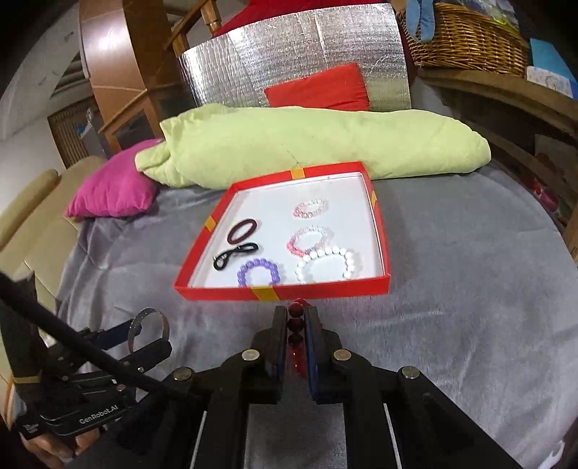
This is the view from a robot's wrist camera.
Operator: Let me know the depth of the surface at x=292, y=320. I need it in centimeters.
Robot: 12.3 cm or so.
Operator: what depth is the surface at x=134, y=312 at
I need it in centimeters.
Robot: It's 28.7 cm away.
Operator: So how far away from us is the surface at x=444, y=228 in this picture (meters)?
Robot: Depth: 0.260 m.
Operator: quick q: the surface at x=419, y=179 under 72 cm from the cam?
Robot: Yes.
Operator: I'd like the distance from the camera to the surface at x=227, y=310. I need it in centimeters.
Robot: It's roughly 25.2 cm from the lens.
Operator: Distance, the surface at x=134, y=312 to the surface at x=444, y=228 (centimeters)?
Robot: Around 49.3 cm, point to point.
